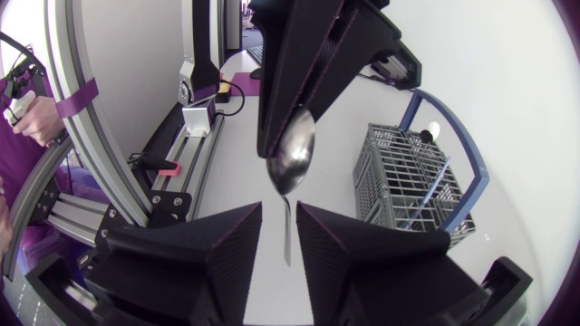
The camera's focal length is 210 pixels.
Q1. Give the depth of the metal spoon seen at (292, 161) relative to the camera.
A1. 7.8 cm

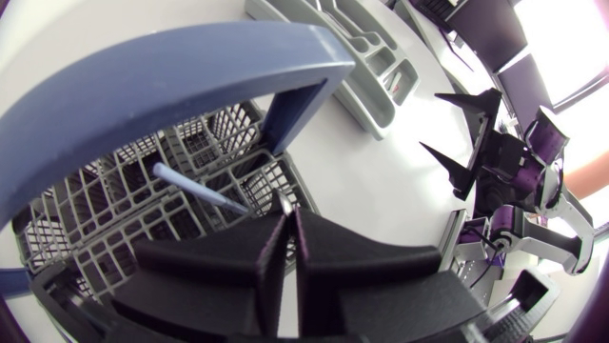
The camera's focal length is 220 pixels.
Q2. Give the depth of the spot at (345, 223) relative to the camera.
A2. 27.3 cm

